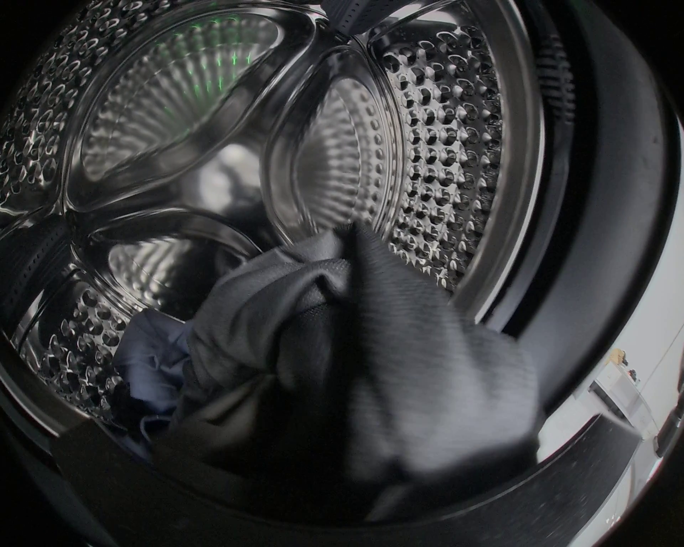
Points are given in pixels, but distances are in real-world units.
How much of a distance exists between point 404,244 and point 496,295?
0.192 meters

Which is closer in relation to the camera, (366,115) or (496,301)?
(496,301)

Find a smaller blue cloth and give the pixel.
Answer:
(154, 355)

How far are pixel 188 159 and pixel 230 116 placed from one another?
62 mm

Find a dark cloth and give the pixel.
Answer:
(371, 369)

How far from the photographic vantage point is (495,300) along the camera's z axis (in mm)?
101

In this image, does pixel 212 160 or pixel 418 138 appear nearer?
pixel 212 160

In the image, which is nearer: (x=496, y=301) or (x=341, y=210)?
(x=496, y=301)

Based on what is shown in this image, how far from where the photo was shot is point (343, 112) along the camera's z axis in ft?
0.680

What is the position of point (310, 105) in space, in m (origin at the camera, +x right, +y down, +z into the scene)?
(-0.036, -0.194, 0.167)

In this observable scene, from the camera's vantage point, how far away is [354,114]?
0.217 m

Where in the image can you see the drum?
(441, 143)

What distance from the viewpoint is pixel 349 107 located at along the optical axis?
20.7cm

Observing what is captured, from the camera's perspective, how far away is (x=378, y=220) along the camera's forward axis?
0.303m

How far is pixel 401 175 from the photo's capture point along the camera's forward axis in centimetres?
26.3

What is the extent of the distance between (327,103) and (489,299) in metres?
0.272

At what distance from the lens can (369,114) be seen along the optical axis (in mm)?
222

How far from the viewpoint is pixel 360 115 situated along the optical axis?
0.725 ft

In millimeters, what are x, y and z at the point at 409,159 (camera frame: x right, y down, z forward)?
(103, -174, 245)

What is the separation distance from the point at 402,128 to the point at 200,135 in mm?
262
